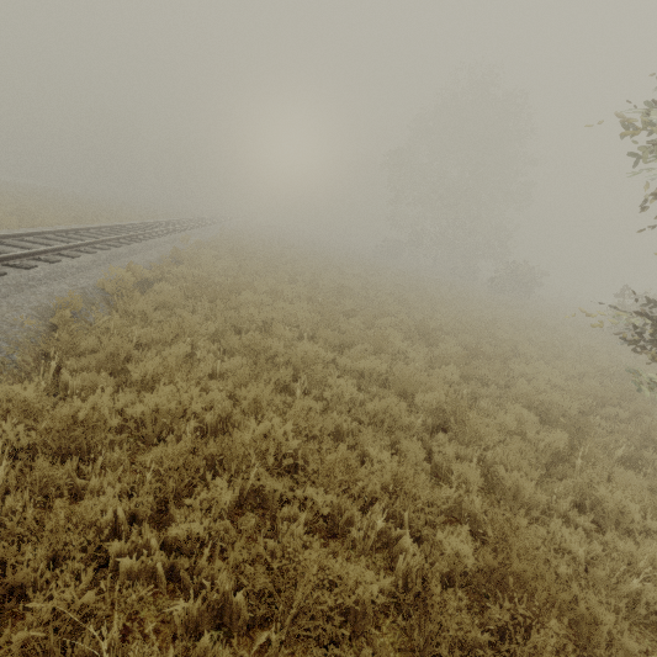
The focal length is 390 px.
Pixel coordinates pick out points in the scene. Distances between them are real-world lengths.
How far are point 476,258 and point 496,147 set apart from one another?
36.1ft

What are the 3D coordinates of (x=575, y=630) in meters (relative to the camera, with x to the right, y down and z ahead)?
(2.06, 2.54, 3.48)

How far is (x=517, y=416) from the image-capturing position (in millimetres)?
6950

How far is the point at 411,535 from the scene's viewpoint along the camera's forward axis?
425 centimetres

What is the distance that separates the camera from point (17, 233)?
424 inches

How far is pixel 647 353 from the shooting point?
7.16 m

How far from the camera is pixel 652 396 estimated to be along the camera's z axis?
38.1ft

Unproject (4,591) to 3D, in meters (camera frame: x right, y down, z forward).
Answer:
(-2.07, 1.68, 2.44)

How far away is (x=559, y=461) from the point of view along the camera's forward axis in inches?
265

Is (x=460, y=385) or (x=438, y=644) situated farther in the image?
(x=460, y=385)

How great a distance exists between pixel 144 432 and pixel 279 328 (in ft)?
13.8

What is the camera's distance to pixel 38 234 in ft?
39.0

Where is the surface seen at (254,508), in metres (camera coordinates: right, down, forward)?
(-0.79, 1.90, 4.17)

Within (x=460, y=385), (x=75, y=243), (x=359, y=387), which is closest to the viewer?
(x=359, y=387)

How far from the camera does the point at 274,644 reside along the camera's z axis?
2775 mm

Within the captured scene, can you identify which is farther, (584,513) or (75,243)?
(75,243)

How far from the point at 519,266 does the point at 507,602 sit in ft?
102

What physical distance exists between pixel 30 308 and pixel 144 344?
6.42ft

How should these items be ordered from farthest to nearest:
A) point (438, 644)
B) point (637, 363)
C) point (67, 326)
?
point (637, 363)
point (67, 326)
point (438, 644)

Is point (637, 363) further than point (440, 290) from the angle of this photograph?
No

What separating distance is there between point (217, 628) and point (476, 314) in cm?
1710
